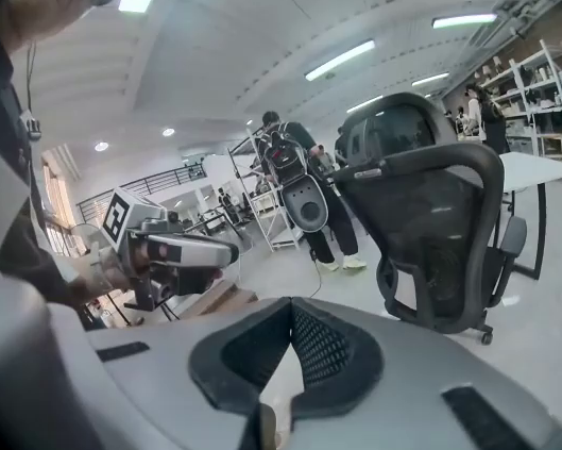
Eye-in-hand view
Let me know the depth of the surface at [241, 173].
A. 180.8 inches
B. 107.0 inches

B.

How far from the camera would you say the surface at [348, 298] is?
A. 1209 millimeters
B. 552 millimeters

A.

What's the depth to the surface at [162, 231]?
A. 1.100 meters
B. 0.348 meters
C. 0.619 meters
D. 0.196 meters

D.

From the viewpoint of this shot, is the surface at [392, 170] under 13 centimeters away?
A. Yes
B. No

B.

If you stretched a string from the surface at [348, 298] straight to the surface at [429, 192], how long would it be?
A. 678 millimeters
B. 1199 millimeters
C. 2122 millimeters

B.

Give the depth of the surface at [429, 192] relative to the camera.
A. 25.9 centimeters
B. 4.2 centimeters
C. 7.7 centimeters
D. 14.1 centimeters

A.

